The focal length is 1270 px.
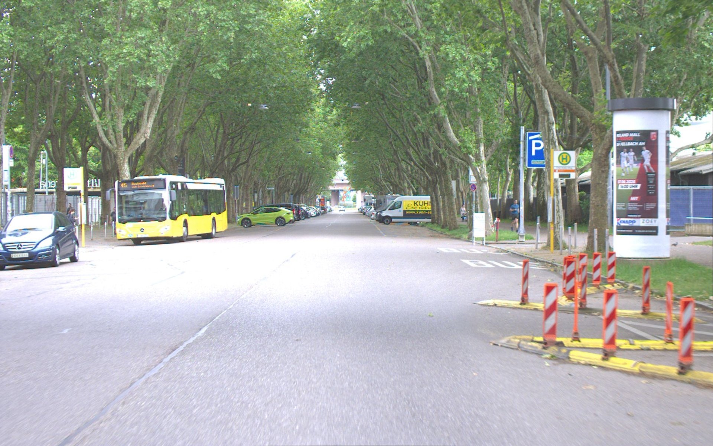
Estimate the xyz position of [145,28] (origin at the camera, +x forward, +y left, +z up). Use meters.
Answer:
(62.21, 10.21, 9.24)

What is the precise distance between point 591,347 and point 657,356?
742mm

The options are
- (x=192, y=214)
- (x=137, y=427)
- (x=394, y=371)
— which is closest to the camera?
(x=137, y=427)

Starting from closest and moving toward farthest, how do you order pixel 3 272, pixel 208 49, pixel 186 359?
pixel 186 359, pixel 3 272, pixel 208 49

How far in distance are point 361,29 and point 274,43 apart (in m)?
4.61

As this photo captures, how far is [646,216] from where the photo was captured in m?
30.7

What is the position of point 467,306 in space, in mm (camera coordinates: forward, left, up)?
(19427, -1733, -1327)

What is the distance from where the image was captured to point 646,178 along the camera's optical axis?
30714 millimetres

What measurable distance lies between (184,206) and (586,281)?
130 ft

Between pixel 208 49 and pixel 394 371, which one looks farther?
pixel 208 49

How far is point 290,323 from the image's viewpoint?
643 inches

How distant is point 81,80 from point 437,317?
60.7 meters

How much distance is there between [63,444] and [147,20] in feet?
203

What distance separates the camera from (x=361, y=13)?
6267 cm

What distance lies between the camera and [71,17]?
6072 centimetres

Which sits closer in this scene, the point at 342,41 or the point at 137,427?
the point at 137,427

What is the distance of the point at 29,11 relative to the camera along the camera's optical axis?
64213 mm

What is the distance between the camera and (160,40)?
201 feet

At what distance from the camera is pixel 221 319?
16.8 m

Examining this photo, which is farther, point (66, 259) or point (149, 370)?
point (66, 259)

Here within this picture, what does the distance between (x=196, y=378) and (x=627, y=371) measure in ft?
13.3

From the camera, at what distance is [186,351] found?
13379 mm

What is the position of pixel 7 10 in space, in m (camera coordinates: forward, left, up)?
(61.92, 16.85, 10.02)
